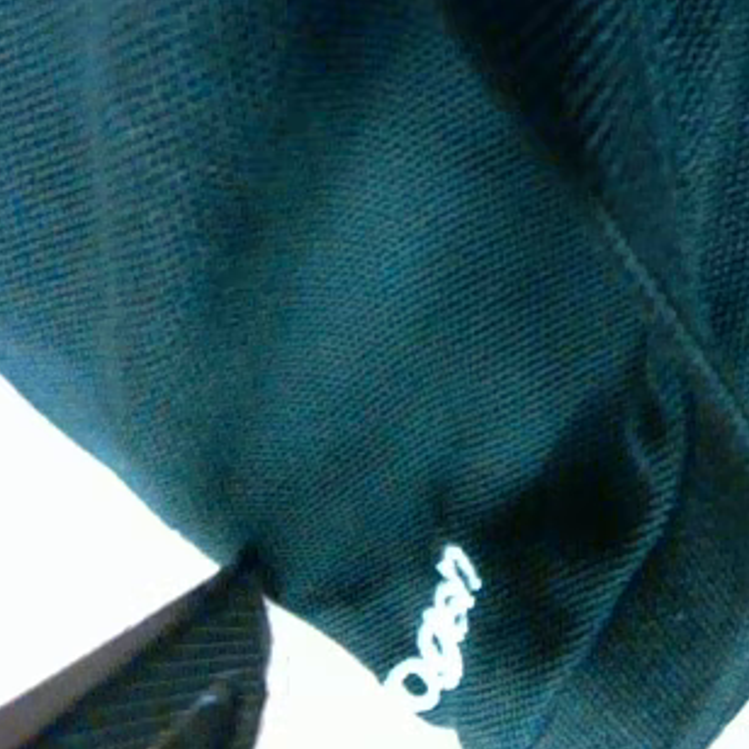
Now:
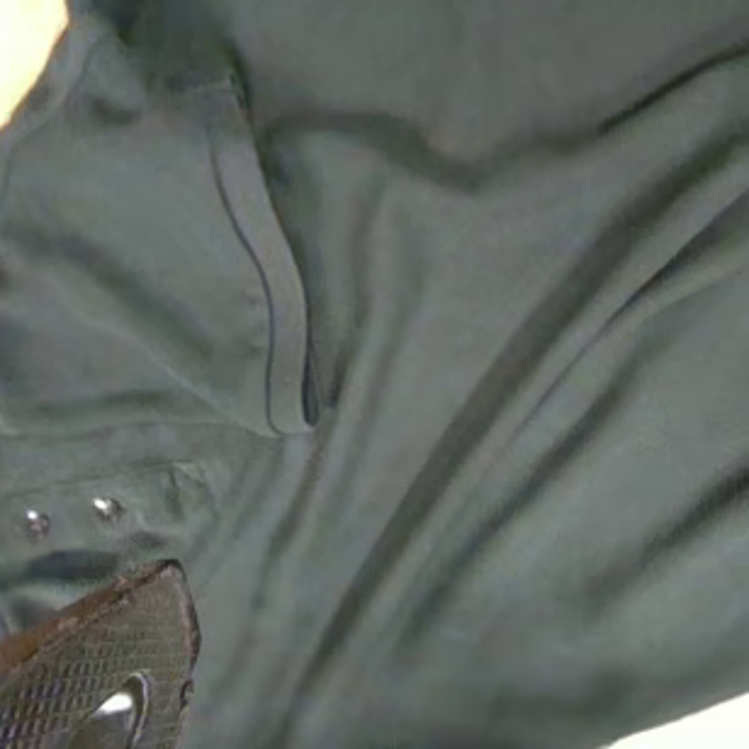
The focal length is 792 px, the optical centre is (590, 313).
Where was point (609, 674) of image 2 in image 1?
out of view
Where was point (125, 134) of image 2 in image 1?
out of view
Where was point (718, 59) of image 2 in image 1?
out of view
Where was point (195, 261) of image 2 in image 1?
out of view
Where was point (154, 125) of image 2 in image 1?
out of view
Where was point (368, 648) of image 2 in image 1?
out of view
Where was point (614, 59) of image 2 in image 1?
out of view
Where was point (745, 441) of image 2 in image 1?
out of view
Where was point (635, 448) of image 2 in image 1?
out of view
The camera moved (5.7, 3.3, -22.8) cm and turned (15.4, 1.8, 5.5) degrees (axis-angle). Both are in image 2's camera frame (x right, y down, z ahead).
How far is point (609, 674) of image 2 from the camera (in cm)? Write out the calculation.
In image 1: out of view, so can't triangulate
Depth ≈ 34.4 cm
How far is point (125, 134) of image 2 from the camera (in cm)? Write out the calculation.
In image 1: out of view, so can't triangulate
Depth ≈ 30.6 cm
